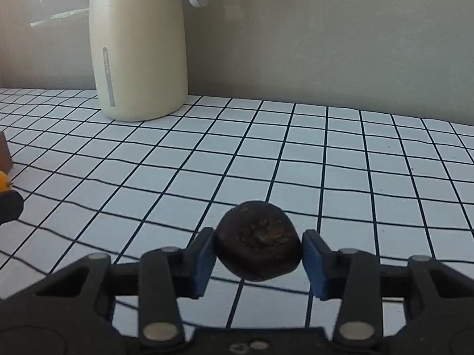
I'm wondering whether the dark round fruit at pixel <257, 242> is less wide than 0.02 m. (yes/no)
no
In this image, which is closer: the dark round fruit at pixel <257, 242> or the cream thermos jug at pixel <138, 47>?
dark round fruit
